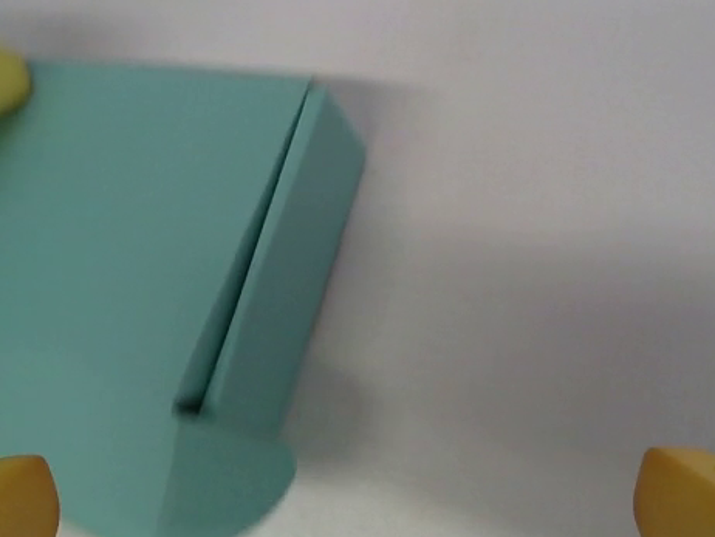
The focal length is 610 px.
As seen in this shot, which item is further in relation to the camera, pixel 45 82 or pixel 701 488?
pixel 45 82

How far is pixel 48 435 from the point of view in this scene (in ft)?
0.518

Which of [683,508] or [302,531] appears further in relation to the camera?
[302,531]

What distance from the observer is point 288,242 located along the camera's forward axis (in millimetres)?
173

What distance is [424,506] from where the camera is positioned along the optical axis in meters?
0.178

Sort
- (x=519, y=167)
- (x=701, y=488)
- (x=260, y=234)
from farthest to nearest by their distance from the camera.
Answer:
(x=519, y=167) → (x=260, y=234) → (x=701, y=488)

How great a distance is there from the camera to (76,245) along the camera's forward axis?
0.177m

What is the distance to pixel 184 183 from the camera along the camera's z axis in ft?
0.562

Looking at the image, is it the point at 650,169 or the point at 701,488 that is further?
the point at 650,169

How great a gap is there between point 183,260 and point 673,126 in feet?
0.499

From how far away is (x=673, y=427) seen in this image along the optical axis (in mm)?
164

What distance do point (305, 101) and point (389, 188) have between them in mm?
51

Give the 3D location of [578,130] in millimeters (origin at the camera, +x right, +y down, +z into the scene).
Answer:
(71, -44, 195)

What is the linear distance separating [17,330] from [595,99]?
193 mm

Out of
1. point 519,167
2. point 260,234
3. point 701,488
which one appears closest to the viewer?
point 701,488

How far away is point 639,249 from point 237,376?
12.1 cm

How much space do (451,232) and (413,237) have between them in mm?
12

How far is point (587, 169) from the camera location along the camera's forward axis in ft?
0.626

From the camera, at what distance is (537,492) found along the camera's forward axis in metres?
0.170

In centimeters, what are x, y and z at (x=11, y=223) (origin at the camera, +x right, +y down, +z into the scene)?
(-11.2, -1.4, 19.0)

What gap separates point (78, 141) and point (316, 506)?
139 mm

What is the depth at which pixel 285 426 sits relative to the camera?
0.646 feet

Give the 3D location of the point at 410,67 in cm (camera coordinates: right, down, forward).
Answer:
(2.0, -7.4, 22.1)
